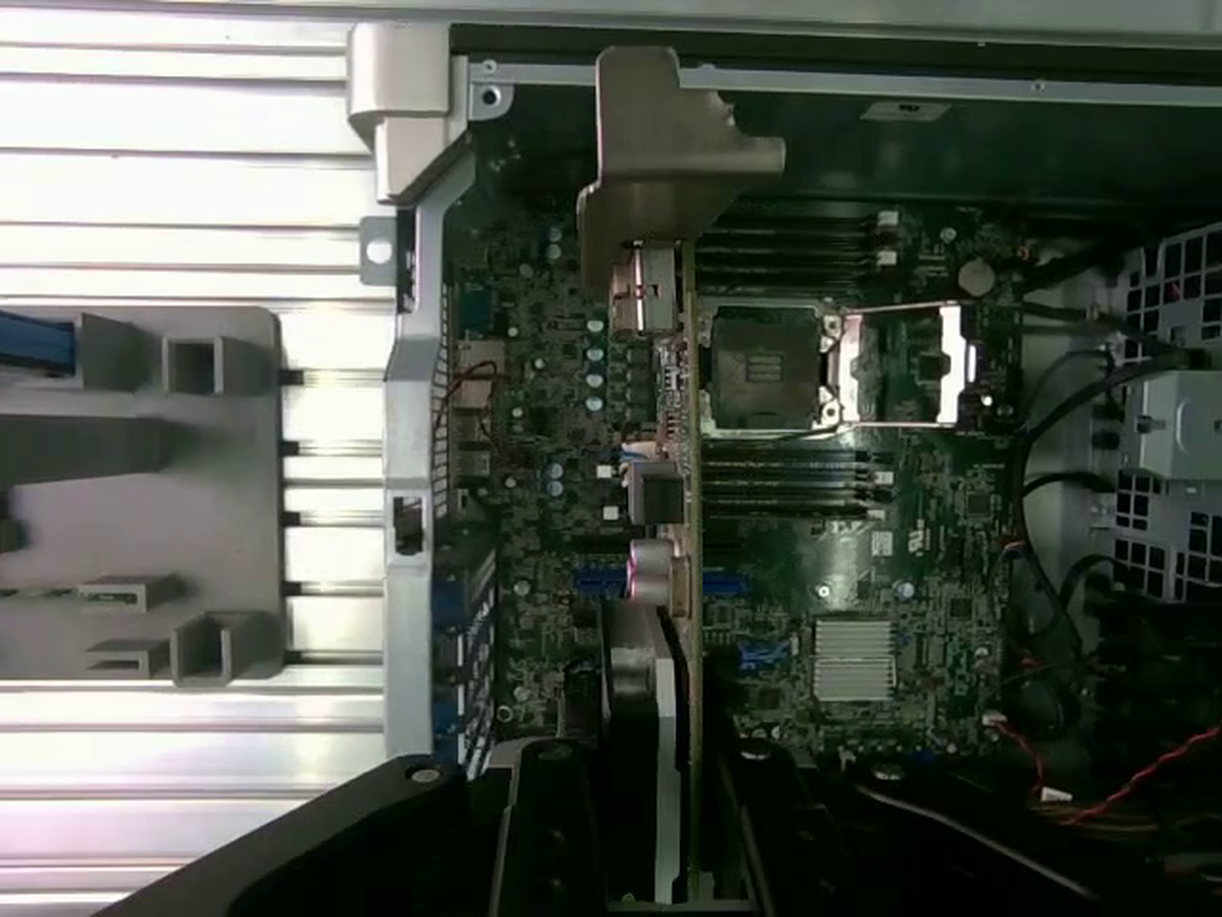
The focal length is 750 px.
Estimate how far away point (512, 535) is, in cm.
40.8
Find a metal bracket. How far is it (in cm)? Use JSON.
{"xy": [676, 161], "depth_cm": 10.5}
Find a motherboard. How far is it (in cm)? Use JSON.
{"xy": [854, 539], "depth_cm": 41.1}
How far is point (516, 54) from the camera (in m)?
0.249
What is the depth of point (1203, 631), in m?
0.345
